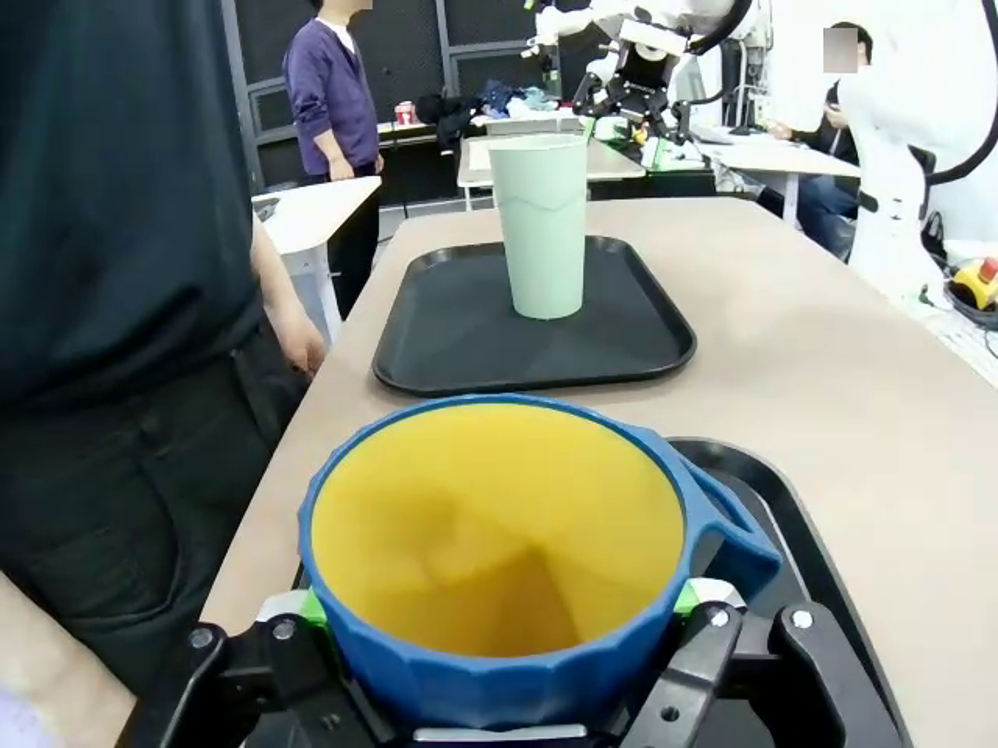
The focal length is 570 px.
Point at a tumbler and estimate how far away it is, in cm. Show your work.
Pixel: (543, 226)
Edges: (500, 228), (584, 225)
Apparent size = √((584 − 500)² + (228 − 225)²) = 84 px
Real size ≈ 7.5 cm
Distance = focal length × real size ÷ apparent size = 570 × 7.5 ÷ 84 = 50.9 cm
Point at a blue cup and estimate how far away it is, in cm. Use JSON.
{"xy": [499, 546], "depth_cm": 14.8}
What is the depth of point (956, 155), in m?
0.598
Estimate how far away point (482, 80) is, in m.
4.072
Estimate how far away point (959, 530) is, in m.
0.244
